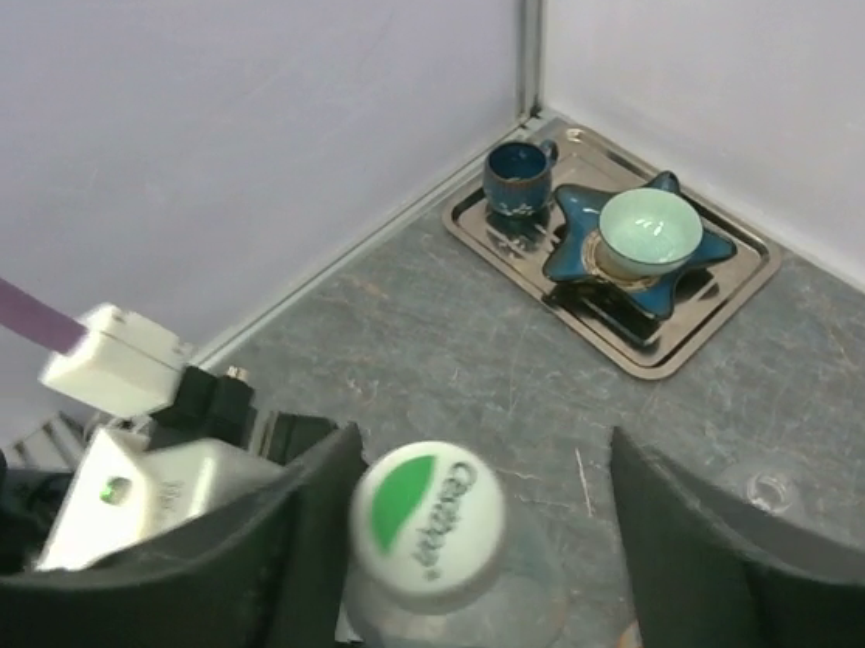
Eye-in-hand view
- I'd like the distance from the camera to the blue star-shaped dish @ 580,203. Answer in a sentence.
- The distance between the lens and the blue star-shaped dish @ 580,203 is 71.3 cm.
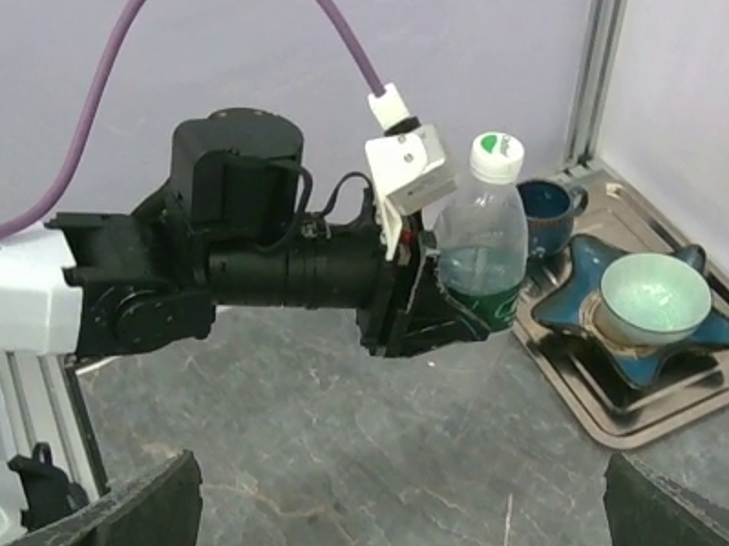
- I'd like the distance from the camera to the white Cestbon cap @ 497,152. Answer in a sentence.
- The distance between the lens and the white Cestbon cap @ 497,152 is 42.7 cm.
